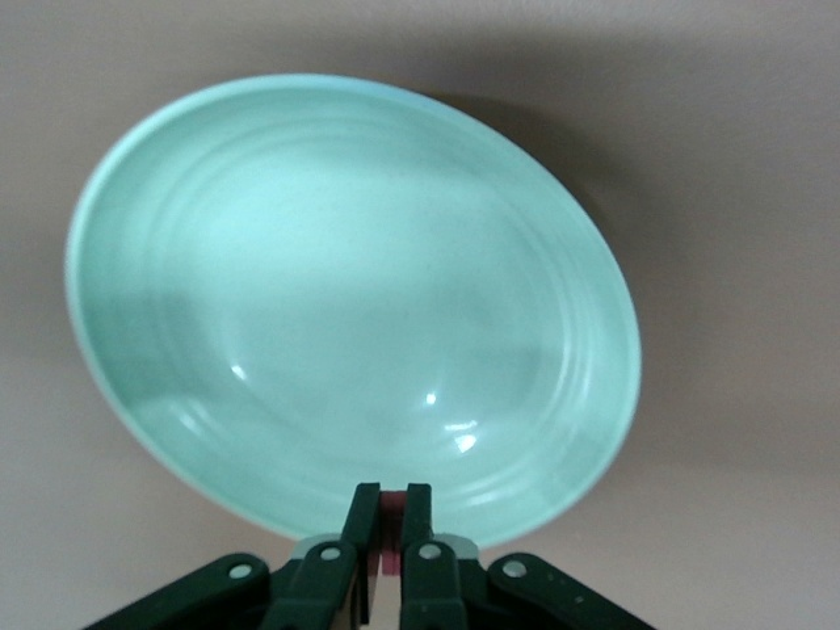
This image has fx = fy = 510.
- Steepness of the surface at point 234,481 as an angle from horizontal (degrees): 49°
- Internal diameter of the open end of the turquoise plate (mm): 186 mm
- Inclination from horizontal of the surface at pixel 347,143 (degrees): 22°
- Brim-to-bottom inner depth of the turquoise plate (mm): 24 mm
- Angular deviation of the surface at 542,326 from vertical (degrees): 76°
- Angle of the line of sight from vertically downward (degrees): 32°
